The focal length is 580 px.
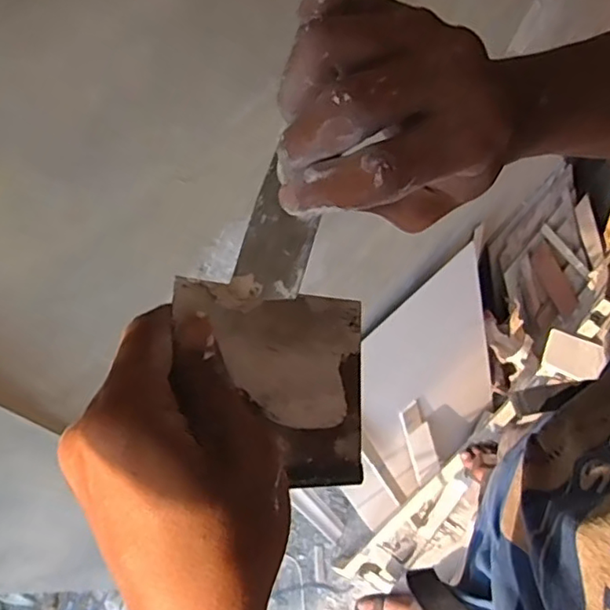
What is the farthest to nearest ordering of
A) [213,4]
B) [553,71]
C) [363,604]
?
[363,604] → [213,4] → [553,71]

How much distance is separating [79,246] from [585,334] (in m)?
1.487

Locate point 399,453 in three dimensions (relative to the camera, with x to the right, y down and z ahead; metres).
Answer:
(0.420, 0.661, 2.576)

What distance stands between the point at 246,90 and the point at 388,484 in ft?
6.889

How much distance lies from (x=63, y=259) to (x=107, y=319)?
0.144m

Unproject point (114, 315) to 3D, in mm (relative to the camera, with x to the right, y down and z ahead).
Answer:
(-262, 14, 807)

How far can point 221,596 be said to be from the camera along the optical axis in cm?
19.4

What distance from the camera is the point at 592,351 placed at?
162.6cm

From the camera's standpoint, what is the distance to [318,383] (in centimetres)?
28.4

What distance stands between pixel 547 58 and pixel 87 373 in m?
0.710

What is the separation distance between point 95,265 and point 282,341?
51.8 cm

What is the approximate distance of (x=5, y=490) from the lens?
2.632 ft

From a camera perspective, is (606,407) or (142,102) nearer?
(606,407)

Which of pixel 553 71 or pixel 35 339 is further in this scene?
pixel 35 339

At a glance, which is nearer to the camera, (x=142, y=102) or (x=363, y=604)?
(x=142, y=102)

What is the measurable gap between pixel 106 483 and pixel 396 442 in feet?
8.146

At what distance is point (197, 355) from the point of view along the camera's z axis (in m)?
0.240

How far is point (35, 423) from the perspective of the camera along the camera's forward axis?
76.6 centimetres

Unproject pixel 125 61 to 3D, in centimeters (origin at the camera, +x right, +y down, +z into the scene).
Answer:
(-17.3, -23.5, 56.4)

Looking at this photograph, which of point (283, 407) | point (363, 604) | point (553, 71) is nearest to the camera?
point (283, 407)

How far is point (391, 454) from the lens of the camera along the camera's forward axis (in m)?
2.554

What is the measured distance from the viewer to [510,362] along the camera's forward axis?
2616 mm

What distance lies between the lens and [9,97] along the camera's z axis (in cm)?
49.8
